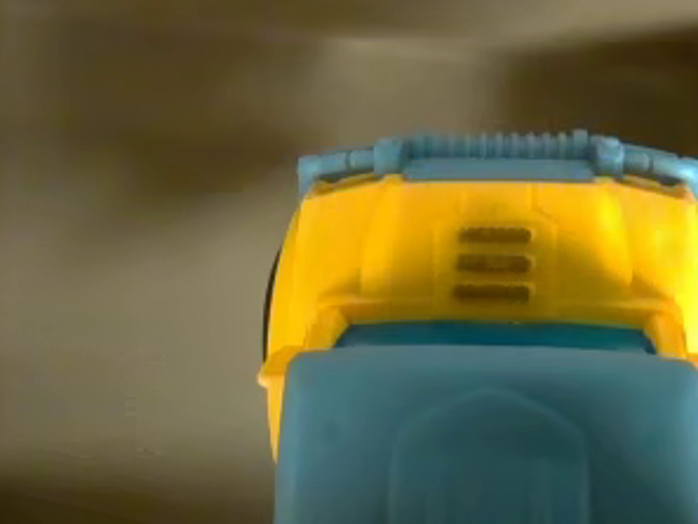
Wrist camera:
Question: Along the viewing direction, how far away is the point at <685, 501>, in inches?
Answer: The depth is 2.7 inches.

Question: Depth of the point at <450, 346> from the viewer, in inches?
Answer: 3.1 inches, roughly.

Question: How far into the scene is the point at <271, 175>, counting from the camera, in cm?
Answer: 21.3 centimeters, roughly.

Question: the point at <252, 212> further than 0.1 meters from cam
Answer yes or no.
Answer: yes

